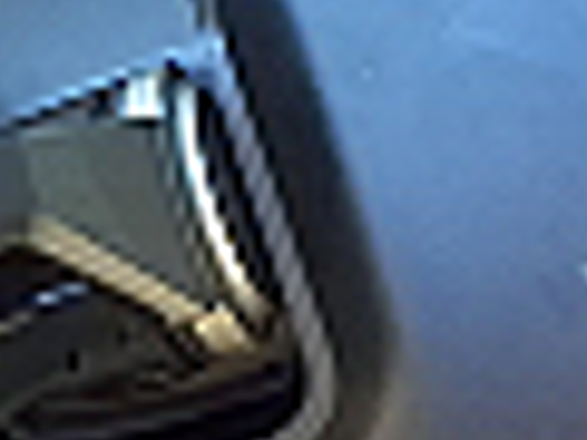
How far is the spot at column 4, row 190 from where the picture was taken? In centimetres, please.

23.8 cm.

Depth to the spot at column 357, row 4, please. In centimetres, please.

40.7 cm.

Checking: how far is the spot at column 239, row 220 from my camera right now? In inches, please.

14.0 in.

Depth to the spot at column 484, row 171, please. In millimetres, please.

392 mm.

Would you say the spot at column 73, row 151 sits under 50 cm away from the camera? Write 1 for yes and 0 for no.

1

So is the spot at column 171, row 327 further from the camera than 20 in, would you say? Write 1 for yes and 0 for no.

0

